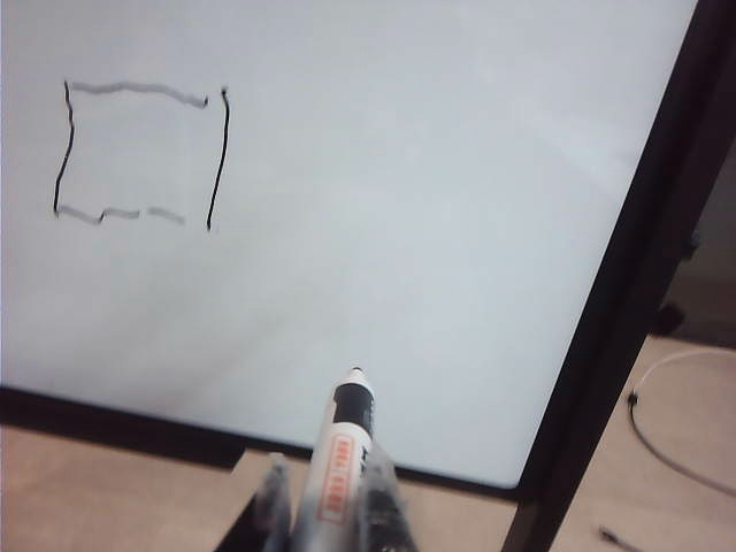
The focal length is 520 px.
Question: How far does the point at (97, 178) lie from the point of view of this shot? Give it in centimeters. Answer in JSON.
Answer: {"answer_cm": 33.8}

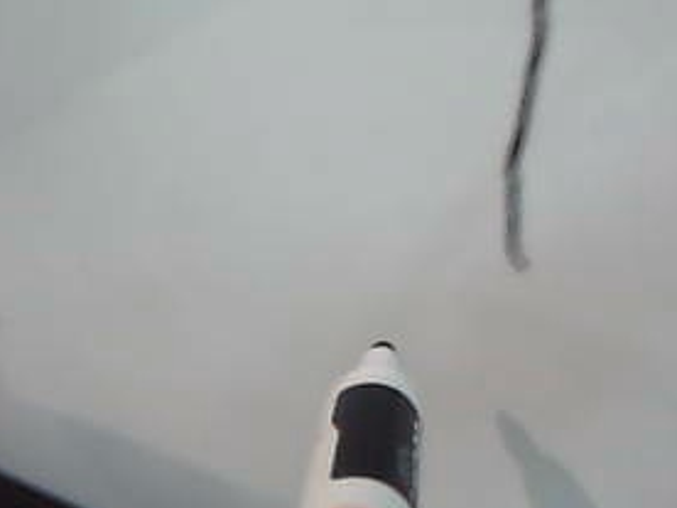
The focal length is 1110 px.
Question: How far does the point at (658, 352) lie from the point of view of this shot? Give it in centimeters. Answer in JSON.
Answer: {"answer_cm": 21.0}

